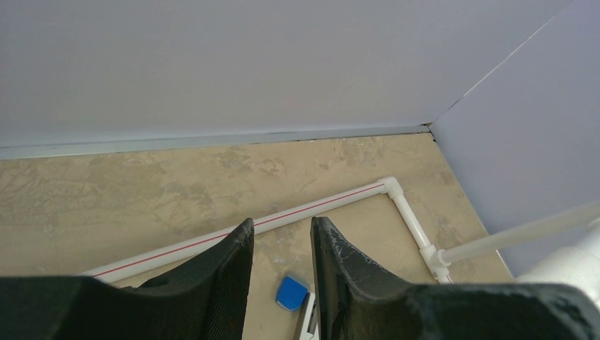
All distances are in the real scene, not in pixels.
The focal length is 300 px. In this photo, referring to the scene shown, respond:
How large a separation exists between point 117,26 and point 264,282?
41.2 cm

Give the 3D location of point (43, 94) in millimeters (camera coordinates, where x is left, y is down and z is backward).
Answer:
(351, -105, -404)

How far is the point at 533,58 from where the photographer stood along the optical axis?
702 mm

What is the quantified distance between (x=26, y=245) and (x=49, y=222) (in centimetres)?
3.7

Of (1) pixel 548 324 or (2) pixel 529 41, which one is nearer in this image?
(1) pixel 548 324

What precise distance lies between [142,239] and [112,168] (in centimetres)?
13.2

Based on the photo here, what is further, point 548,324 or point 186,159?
point 186,159

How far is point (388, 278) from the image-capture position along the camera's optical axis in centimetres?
8.0

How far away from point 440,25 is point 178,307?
64.2cm

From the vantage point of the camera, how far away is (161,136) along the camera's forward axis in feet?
1.83

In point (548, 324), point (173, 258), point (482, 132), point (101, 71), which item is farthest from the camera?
point (482, 132)

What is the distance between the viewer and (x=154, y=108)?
494 mm

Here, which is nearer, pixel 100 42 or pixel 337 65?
pixel 100 42

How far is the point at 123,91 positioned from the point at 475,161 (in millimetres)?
851

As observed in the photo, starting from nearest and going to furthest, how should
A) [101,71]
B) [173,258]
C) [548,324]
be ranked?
[548,324] < [101,71] < [173,258]

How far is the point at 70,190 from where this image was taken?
0.46 metres

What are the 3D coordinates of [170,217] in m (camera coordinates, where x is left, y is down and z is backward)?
(0.217, 0.071, -0.492)

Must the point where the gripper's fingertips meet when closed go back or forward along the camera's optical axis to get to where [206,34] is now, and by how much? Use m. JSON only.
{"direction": "forward", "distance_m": 0.258}

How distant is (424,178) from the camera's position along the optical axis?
0.79 m

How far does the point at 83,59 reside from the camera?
379mm

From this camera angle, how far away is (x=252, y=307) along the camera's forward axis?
1.555ft

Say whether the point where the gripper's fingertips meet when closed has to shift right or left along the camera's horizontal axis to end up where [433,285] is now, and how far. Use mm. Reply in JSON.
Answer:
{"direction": "right", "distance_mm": 22}

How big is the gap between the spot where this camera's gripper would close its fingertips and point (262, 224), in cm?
40.7

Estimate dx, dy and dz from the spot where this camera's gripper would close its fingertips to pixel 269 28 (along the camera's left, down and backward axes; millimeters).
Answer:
(43, -232, -286)

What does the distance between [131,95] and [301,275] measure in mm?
397

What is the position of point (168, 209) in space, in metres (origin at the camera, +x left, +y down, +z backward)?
(0.223, 0.059, -0.497)

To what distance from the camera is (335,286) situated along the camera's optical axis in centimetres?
8.6
